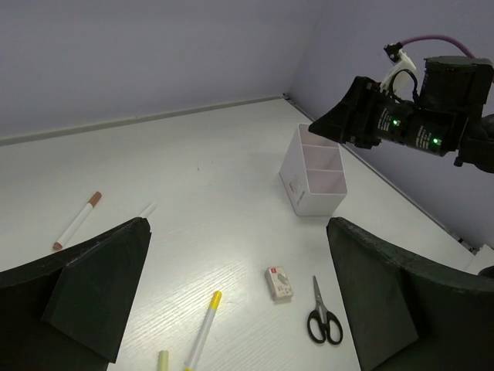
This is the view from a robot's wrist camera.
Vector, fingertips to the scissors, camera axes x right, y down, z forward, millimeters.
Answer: (126, 191, 341)
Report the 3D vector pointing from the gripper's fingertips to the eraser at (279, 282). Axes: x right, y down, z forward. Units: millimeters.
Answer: (55, 138, 352)
